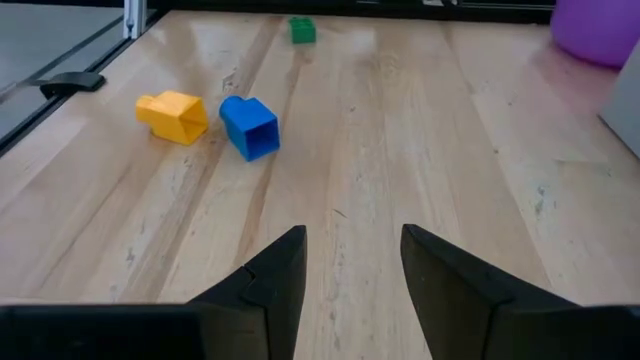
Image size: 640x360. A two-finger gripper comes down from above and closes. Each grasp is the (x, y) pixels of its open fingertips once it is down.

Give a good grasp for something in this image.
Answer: [[139, 138], [211, 111]]

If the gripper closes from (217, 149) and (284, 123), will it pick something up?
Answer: Yes

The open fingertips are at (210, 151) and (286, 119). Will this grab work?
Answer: Yes

